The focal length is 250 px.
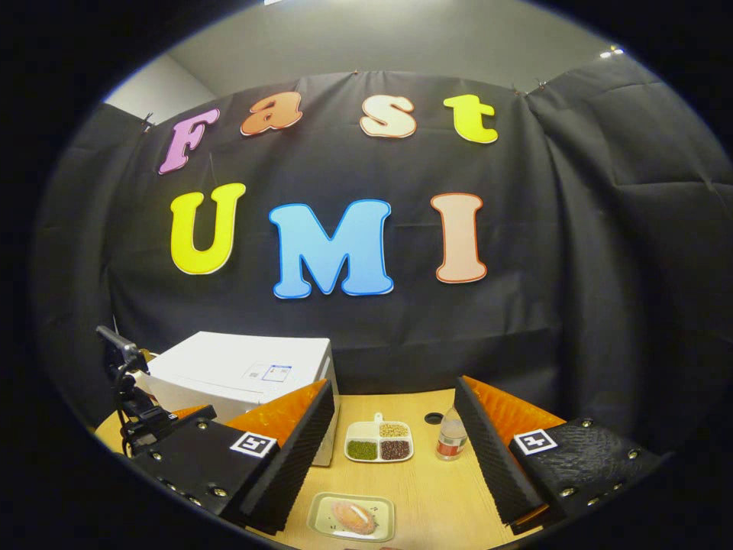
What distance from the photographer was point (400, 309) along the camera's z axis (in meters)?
0.670

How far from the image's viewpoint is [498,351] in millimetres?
656

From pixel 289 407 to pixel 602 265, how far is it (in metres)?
0.842

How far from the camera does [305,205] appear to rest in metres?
0.654

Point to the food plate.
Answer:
[352, 517]

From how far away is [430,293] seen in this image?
26.34 inches

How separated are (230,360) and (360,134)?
78.5cm

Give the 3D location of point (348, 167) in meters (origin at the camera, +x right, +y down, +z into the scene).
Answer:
(-0.060, -0.357, 0.654)

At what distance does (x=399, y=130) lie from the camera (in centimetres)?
65.9

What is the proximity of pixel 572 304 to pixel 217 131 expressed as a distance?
1.436 m

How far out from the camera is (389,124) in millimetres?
658

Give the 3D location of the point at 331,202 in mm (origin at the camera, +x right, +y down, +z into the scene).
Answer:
(-101, -230, 657)

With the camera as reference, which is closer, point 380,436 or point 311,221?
point 380,436

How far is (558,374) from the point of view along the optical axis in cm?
60.3

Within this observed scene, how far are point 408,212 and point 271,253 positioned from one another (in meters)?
0.408

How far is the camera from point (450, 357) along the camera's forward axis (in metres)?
0.666
